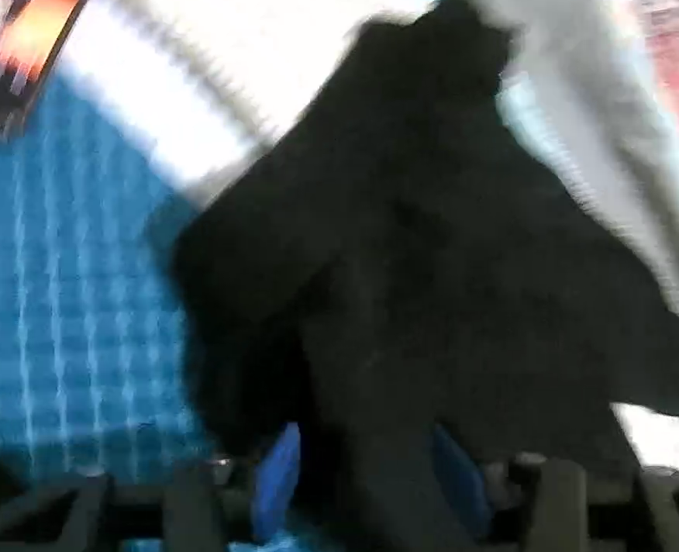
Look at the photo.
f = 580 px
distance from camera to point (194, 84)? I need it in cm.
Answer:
That's 24.6cm.
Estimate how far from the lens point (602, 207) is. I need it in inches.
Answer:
25.7in or so.
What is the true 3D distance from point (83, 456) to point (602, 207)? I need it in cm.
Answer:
They're about 64.9cm apart.
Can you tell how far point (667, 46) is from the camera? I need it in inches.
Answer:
The depth is 38.2in.
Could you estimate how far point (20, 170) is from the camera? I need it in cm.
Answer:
Somewhere near 17.7cm.
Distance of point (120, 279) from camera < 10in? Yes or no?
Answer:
Yes.
